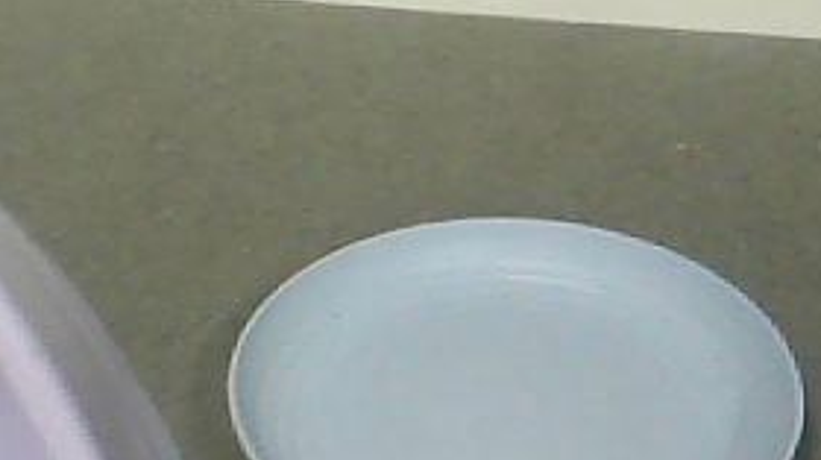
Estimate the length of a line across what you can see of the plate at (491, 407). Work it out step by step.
Actual size: about 21.8 cm
Edge pixels: (230, 407), (801, 407)
Apparent size = 801 - 230 = 571 px
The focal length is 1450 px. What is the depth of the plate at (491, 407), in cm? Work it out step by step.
Distance from the camera = focal length * actual size / apparent size = 1450 * 21.8 / 571 = 55.4 cm
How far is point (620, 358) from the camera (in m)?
0.607
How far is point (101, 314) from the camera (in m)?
0.688
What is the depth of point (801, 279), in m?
0.663
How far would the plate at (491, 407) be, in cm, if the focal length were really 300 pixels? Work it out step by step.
Distance from the camera = focal length * actual size / apparent size = 300 * 21.8 / 571 = 11.5 cm
